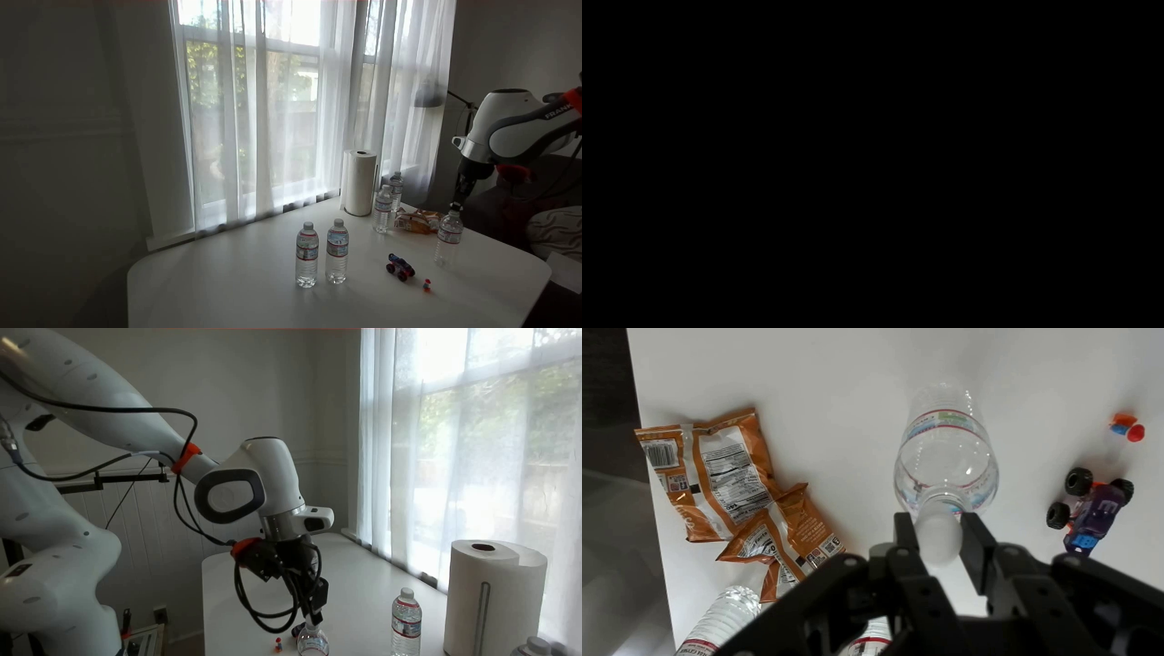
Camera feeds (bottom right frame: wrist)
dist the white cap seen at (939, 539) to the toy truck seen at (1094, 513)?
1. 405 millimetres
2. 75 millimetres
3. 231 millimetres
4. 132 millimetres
3
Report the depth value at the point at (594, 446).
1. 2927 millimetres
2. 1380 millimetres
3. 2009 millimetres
2
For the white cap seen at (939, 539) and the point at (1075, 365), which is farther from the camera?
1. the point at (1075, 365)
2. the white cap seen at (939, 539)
1
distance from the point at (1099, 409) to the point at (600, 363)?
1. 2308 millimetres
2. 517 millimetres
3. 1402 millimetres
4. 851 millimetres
4
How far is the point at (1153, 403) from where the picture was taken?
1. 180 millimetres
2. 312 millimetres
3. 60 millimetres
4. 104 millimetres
2
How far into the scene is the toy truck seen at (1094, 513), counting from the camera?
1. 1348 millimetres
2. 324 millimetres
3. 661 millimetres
2
